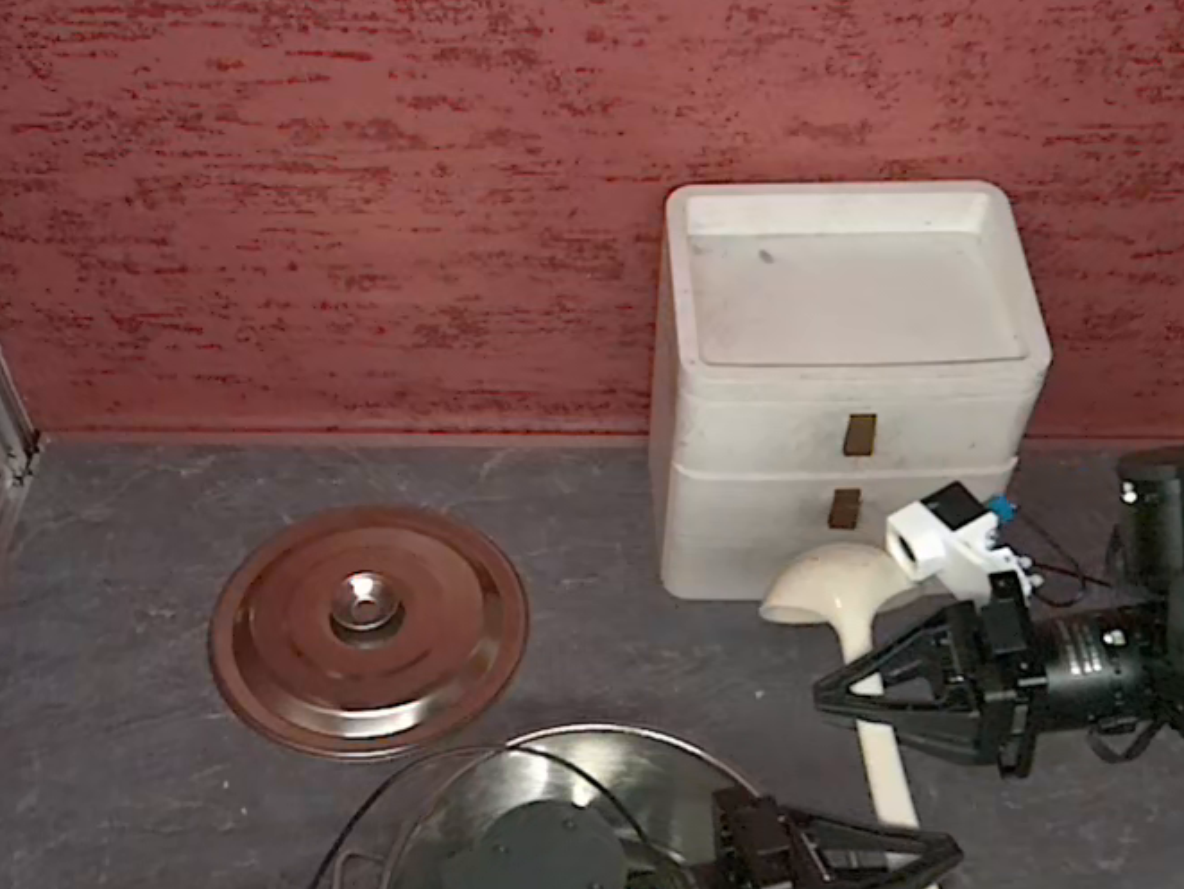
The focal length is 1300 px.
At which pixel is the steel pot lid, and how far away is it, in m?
(351, 633), 1.080 m
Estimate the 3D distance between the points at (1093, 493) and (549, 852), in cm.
89.1
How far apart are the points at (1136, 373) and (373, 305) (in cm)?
70.5
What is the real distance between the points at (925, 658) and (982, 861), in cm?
38.2
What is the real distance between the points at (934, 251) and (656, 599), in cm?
36.6
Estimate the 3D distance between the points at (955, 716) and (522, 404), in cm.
71.4
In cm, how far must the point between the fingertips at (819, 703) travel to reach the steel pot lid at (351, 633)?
53.1
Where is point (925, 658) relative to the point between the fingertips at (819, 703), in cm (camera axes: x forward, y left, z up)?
0.9, -5.5, 2.2
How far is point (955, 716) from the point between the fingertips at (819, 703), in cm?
6.9
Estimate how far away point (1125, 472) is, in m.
0.60
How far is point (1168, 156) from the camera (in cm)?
103.5
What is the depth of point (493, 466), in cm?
122.2
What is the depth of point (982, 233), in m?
1.04
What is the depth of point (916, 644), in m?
0.64
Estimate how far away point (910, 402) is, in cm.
95.0
